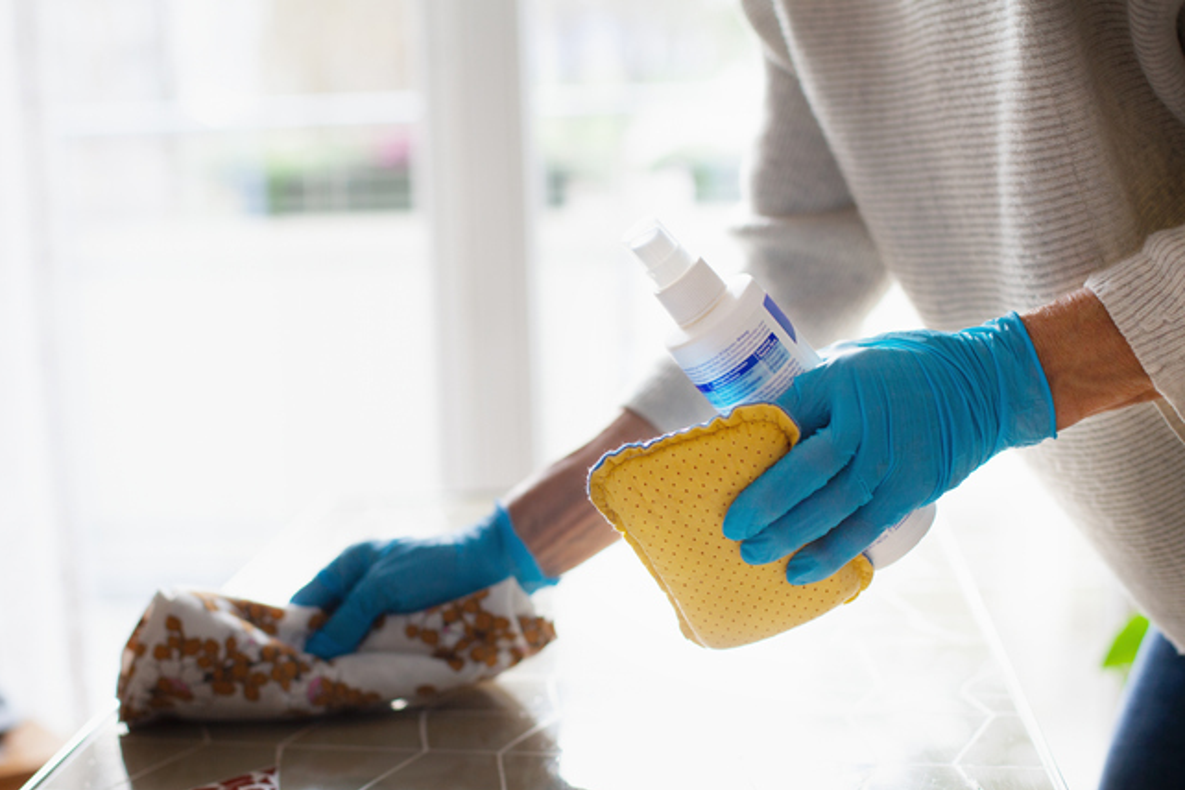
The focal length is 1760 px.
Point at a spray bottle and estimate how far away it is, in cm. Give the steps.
Pixel: (741, 347)
Endpoints: (637, 229), (910, 547)
Size in the image = √((910 − 637)² + (547 − 229)²) = 419 px
Real size ≈ 20.4 cm
Distance = focal length × real size ÷ size in the image = 1760 × 20.4 ÷ 419 = 85.7 cm
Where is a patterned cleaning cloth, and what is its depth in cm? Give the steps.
Pixel: (301, 683)
Endpoints: (120, 672), (552, 635)
Size in the image = √((552 − 120)² + (672 − 635)²) = 434 px
Real size ≈ 24.1 cm
Distance = focal length × real size ÷ size in the image = 1760 × 24.1 ÷ 434 = 97.7 cm
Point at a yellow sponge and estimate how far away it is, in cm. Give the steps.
Pixel: (693, 538)
Endpoints: (652, 442), (785, 630)
Size in the image = √((785 − 652)² + (630 − 442)²) = 230 px
Real size ≈ 11.1 cm
Distance = focal length × real size ÷ size in the image = 1760 × 11.1 ÷ 230 = 84.9 cm
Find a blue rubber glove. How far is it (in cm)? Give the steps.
Pixel: (888, 440)
Endpoints: (737, 539), (1029, 344)
Size in the image = √((1029 − 737)² + (539 − 344)²) = 351 px
Real size ≈ 17.3 cm
Distance = focal length × real size ÷ size in the image = 1760 × 17.3 ÷ 351 = 86.7 cm
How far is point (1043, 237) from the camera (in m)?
0.99
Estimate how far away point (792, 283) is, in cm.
118.3
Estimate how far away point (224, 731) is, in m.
0.97
